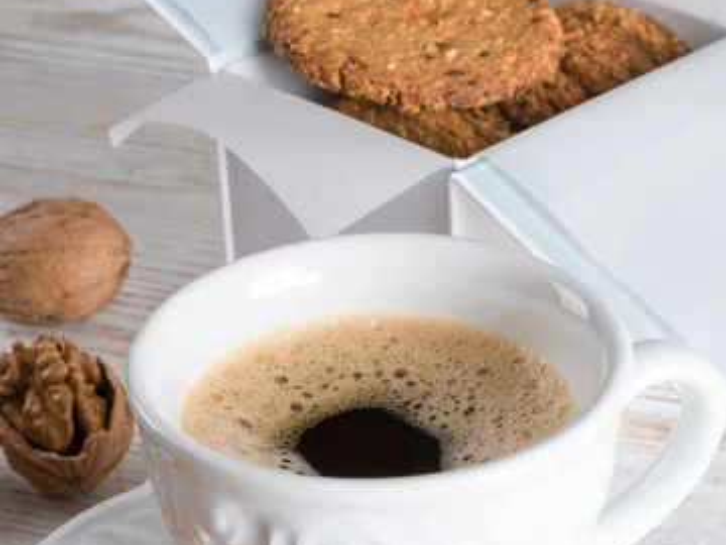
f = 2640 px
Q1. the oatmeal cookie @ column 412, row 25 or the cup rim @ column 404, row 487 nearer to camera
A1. cup rim

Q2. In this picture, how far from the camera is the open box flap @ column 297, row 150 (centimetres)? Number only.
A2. 52.8

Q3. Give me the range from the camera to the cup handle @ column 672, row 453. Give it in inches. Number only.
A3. 16.3

